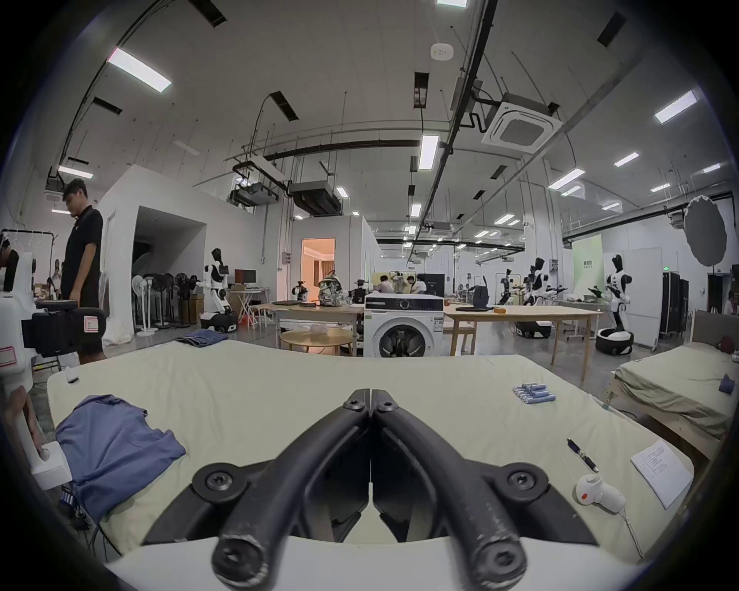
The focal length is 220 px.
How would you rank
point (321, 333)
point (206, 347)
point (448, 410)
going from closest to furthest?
point (448, 410)
point (206, 347)
point (321, 333)

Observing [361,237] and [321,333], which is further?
[361,237]

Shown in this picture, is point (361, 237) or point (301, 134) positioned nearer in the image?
point (301, 134)

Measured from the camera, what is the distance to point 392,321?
160.5cm

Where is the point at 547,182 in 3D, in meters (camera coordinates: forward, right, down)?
(4.929, 5.768, -3.666)

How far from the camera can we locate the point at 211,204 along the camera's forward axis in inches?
169.36

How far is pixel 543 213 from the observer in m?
5.110

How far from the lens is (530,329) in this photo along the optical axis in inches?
133.77

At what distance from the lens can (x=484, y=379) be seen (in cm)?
76.6

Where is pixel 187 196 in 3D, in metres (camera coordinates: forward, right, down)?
(3.521, -4.176, -2.287)

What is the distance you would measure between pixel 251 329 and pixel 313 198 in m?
3.780

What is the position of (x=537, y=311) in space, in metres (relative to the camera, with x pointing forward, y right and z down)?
(1.610, 1.527, 0.146)

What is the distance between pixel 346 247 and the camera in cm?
672.5

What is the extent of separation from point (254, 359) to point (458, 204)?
9.525m

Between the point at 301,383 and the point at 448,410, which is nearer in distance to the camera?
the point at 448,410

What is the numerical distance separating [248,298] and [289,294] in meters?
2.078

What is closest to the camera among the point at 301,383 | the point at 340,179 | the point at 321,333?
the point at 301,383

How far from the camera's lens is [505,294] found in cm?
587.7

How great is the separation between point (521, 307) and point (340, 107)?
225.84 inches

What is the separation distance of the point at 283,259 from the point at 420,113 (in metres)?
5.746

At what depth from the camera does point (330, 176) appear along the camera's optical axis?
308.17 inches

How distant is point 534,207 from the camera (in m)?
5.217

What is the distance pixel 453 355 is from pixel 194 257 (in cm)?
585.9
